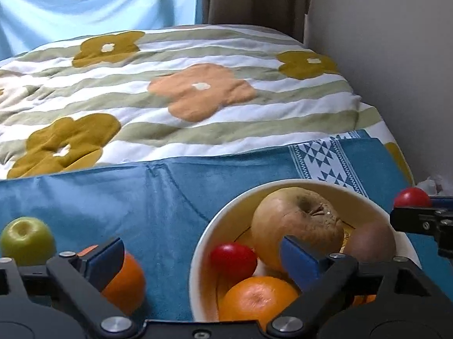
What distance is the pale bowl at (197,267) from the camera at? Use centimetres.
20.3 cm.

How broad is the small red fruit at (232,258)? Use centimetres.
3.6 cm.

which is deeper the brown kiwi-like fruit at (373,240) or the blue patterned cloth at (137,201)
The blue patterned cloth.

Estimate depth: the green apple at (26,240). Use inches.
8.1 in.

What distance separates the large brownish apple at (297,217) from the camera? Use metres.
0.193 m.

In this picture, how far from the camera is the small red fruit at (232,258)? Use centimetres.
21.3 cm.

